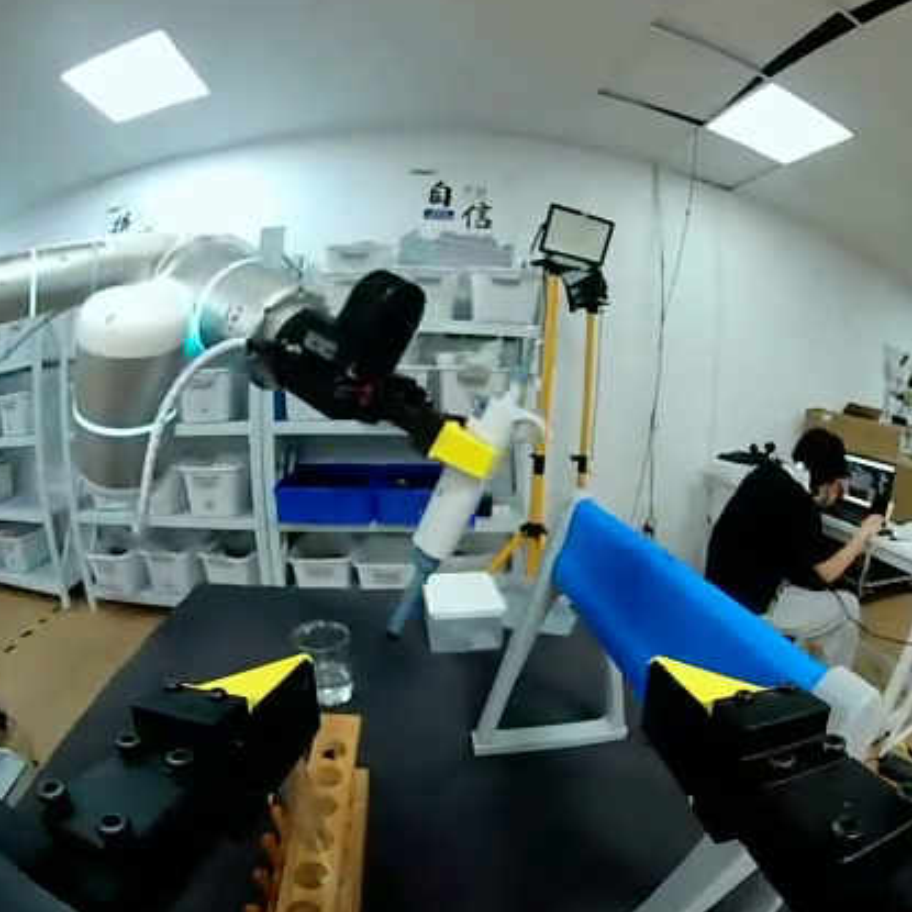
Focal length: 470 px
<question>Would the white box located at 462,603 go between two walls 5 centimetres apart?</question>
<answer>No</answer>
